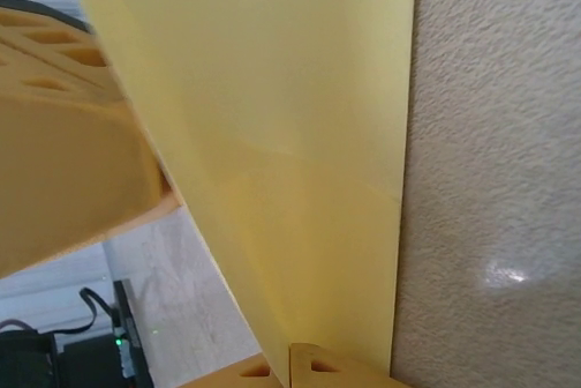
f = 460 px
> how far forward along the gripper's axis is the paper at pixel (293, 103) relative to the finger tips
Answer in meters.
0.007 meters
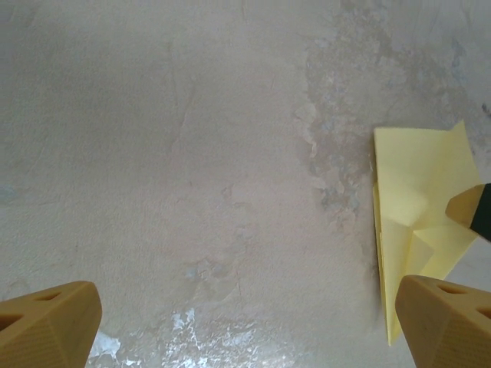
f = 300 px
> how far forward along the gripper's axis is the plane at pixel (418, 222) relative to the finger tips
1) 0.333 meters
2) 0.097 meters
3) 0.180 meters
3) 0.180 meters
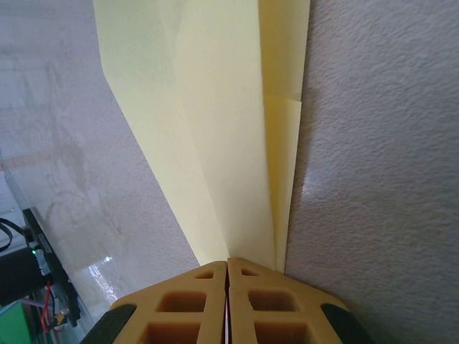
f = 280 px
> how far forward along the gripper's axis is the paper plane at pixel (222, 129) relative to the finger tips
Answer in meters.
0.007 meters
